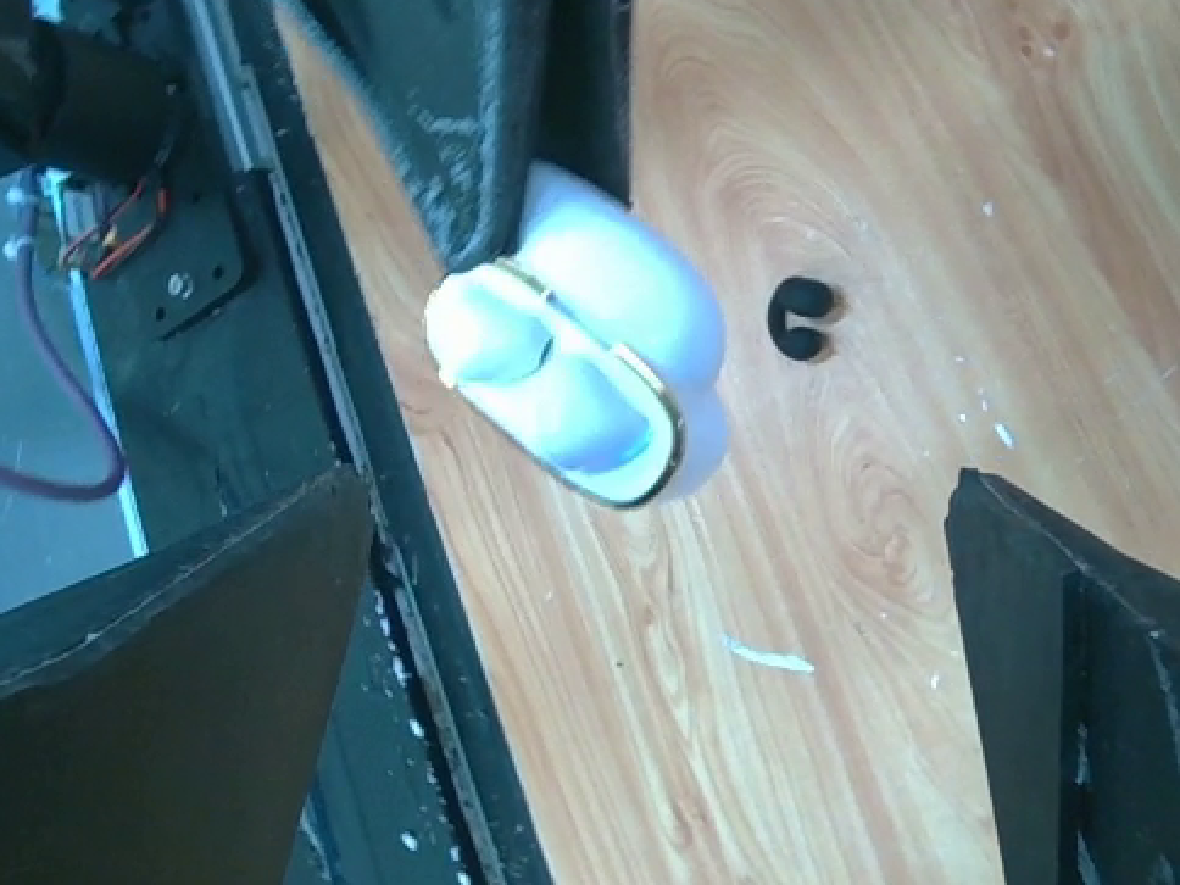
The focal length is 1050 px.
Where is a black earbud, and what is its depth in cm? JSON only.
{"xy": [800, 298], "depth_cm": 33.9}
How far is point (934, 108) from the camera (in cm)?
33.7
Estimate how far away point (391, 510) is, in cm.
42.6
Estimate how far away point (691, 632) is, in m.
0.36
